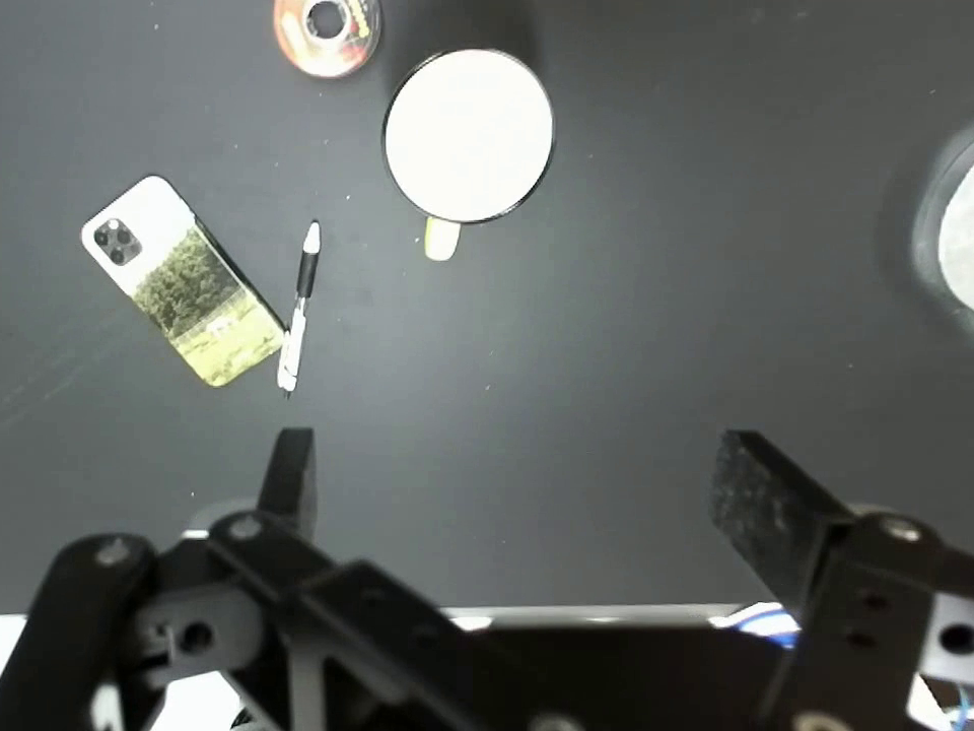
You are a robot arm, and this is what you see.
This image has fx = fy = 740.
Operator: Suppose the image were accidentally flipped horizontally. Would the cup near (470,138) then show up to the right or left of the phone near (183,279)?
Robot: left
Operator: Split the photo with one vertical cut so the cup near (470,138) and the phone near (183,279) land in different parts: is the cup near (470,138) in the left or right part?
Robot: right
